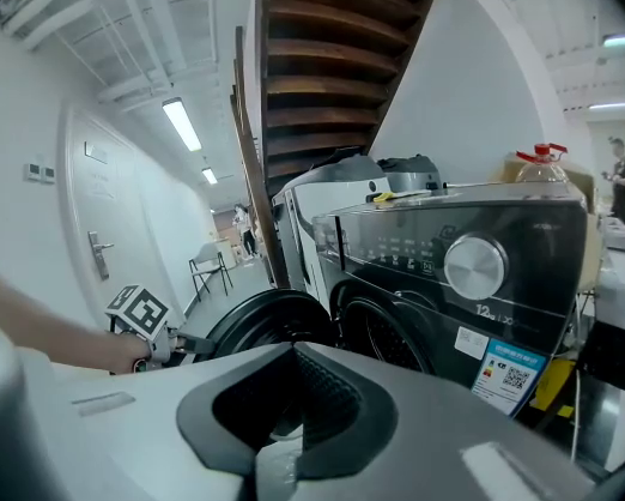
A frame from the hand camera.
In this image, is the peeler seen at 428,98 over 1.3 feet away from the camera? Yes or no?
I can't see the peeler here.
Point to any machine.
454,276
